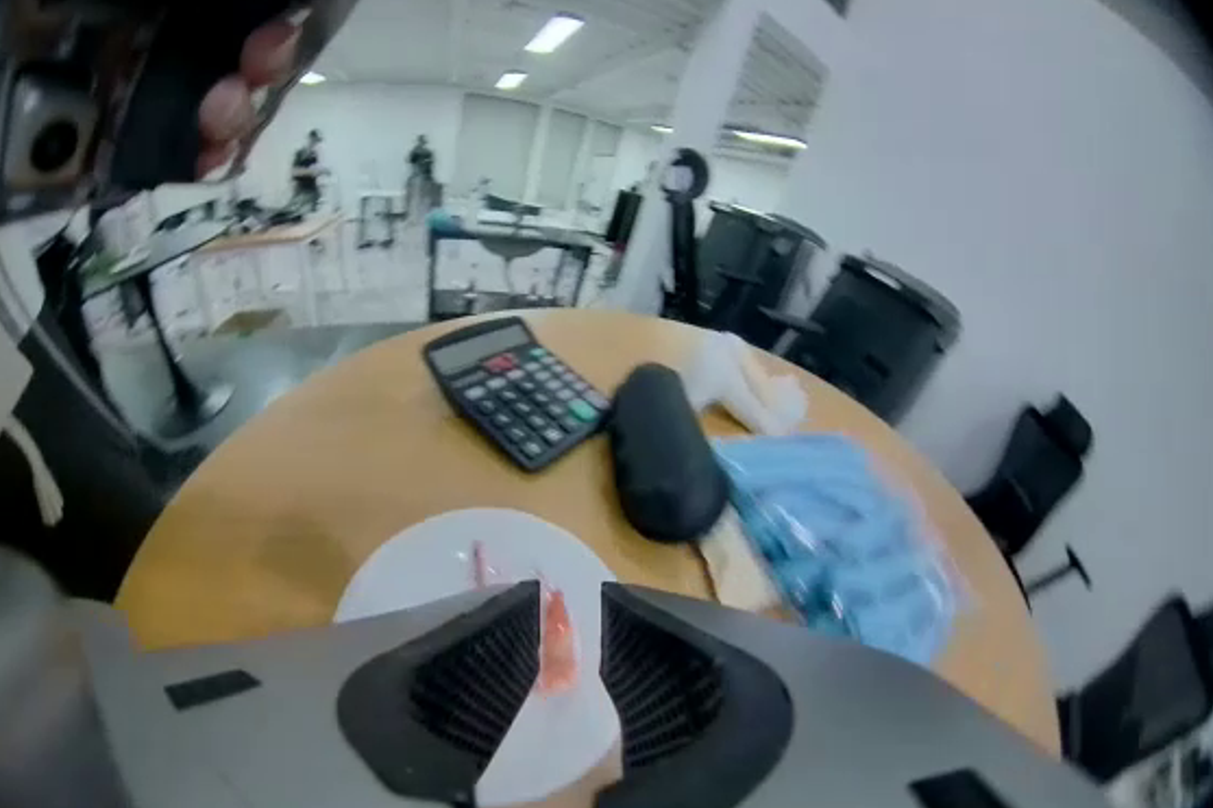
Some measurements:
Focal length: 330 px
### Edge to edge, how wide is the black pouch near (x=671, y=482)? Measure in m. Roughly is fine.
0.06 metres wide.

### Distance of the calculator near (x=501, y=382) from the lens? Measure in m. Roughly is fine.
That's 0.27 metres.

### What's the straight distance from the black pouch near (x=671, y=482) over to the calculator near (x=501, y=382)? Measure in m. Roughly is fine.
Just about 0.16 metres.

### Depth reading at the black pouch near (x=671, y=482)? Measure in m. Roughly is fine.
The camera is 0.18 metres from the black pouch near (x=671, y=482).

